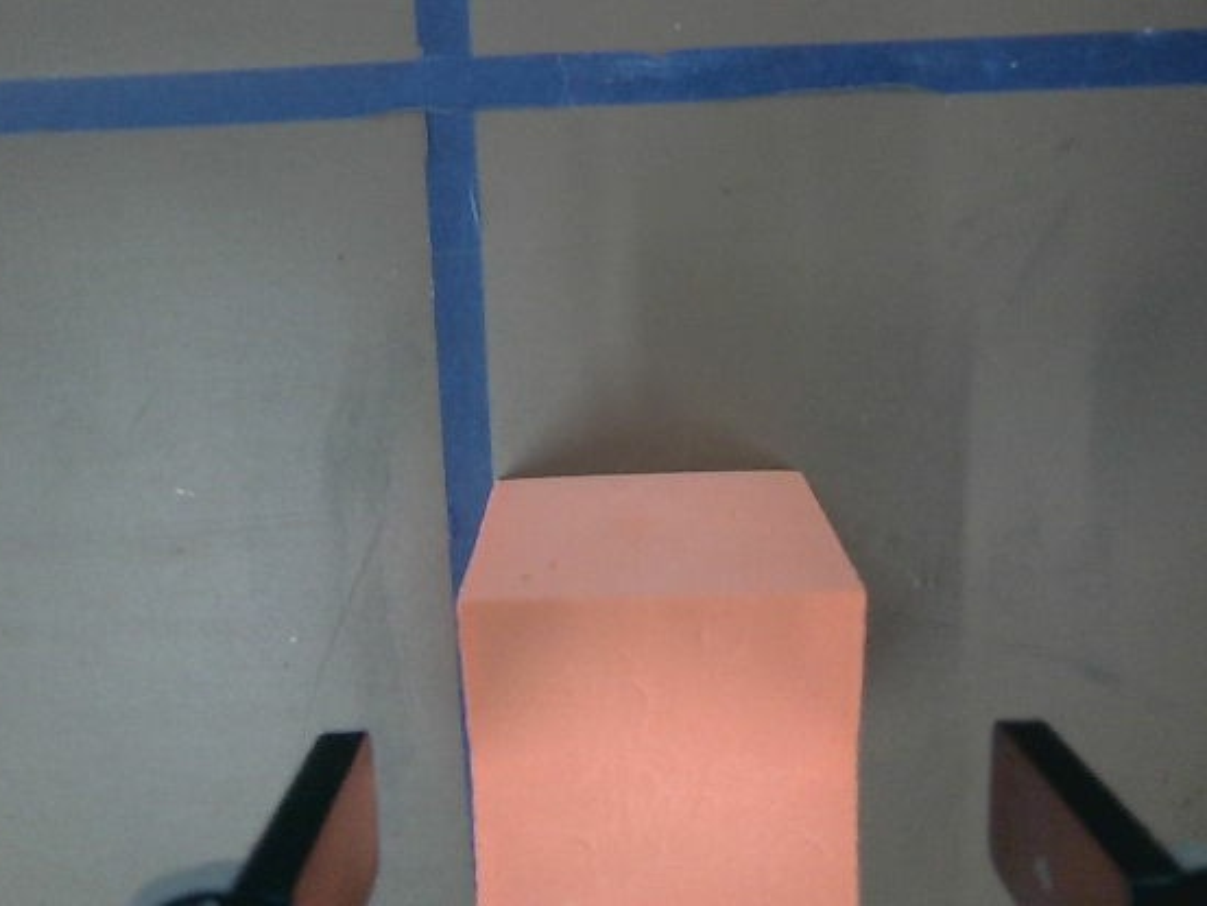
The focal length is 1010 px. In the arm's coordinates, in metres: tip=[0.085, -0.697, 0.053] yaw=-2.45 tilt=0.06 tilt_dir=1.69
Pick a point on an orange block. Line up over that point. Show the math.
Orange block: pixel (662, 627)
Spot straight below the gripper: (675, 751)
Error right in the image ≈ -0.001 m
Error up in the image ≈ 0.023 m
Image right, in the arm's axes = (cos(yaw), sin(yaw)) = (cos(-2.45), sin(-2.45)) = (-0.770, -0.638)
Image up, in the arm's axes = (-sin(yaw), cos(yaw)) = (0.638, -0.770)
Move = error right × image right + error up × image up = -0.001 × (-0.770, -0.638) + 0.023 × (0.638, -0.770) = (0.015, -0.017) m
New position = tip + move = (0.085, -0.697) + (0.015, -0.017) = (0.100, -0.714) m
Distance to move = √(0.015² + (-0.017)²) = 0.023 m
Lined up before moving (within 0.02 m)? 0.023 ≥ 0.02, so no
